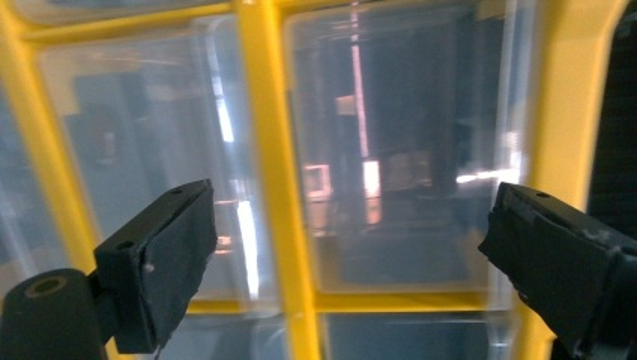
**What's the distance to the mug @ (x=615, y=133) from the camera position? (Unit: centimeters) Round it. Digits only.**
Mug not visible.

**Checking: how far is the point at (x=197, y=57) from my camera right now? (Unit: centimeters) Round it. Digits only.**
11

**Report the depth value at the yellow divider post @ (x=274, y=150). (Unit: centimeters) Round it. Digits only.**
12

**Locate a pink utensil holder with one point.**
Not in view.

